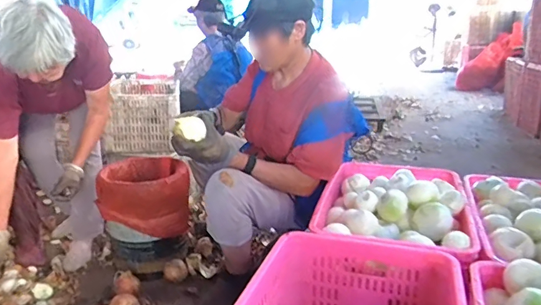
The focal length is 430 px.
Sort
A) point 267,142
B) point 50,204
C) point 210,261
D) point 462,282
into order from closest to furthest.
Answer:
point 462,282 < point 267,142 < point 210,261 < point 50,204

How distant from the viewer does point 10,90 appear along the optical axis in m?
1.324

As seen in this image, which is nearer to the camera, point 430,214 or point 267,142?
point 430,214

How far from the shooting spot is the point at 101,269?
5.202ft

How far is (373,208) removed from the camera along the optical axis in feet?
3.732

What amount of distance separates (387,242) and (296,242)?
0.192 metres

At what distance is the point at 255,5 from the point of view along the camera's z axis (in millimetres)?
1172

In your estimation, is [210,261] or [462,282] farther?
[210,261]

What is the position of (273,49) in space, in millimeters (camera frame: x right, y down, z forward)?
(8, -289, 1220)

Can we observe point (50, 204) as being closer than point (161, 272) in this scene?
No

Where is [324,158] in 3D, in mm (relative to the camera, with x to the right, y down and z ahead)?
(158, 16, 1270)

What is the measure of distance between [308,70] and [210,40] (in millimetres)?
1560

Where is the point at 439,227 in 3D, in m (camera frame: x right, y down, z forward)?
(0.395, 0.177, 1.019)

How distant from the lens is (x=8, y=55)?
1.112 m

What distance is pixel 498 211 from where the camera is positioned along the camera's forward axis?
1038mm

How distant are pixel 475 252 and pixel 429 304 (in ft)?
0.471

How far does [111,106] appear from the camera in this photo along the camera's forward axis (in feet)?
6.401

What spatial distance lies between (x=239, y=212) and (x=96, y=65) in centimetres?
75.6

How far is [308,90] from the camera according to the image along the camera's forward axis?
1.292 m

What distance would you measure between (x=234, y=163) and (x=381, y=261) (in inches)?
18.88

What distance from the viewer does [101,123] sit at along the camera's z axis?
5.150ft

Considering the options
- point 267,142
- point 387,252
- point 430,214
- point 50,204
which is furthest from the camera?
point 50,204

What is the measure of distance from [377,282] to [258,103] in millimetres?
712
